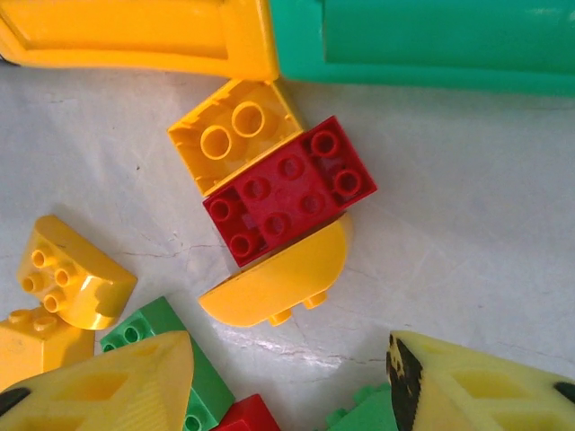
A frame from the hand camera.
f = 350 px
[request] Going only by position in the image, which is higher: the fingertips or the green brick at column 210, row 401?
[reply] The fingertips are higher in the image.
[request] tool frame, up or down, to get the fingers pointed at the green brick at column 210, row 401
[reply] The gripper should go down.
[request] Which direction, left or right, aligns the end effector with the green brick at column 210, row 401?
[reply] Pretty sure it's left.
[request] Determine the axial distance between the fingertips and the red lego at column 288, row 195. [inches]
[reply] 2.2 in.
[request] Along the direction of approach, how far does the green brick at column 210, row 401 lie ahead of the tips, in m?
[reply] Close to 0.039 m.
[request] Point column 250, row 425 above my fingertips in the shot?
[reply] No.
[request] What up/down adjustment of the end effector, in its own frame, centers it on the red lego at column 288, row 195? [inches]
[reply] Move the gripper 0.8 in up.
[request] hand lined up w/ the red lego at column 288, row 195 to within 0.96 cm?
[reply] no
